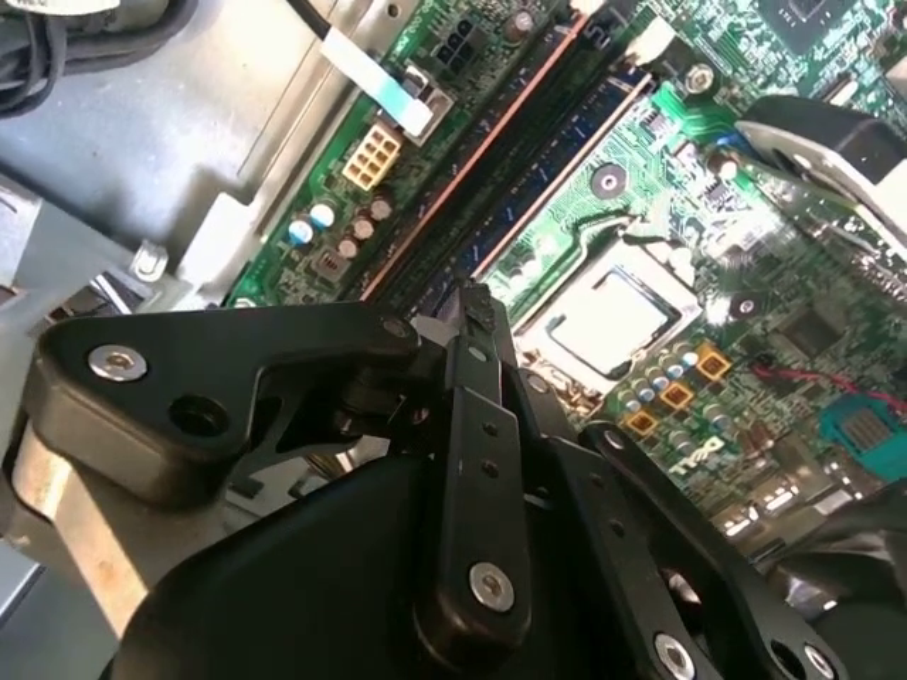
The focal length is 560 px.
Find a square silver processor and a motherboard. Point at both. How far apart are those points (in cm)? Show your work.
Square silver processor: pixel (625, 305), depth ≈ 20.6 cm
Motherboard: pixel (666, 177), depth ≈ 18.6 cm
Offset across the image ≈ 4.2 cm
Depth offset = 20.6 − 18.6 = 2.0 cm
Straight-line distance = √(offset across the image² + depth offset²) = √(4.2² + 2.0²) = 4.7 cm
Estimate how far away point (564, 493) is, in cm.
8.8
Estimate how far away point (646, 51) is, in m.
0.152
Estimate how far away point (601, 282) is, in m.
0.201
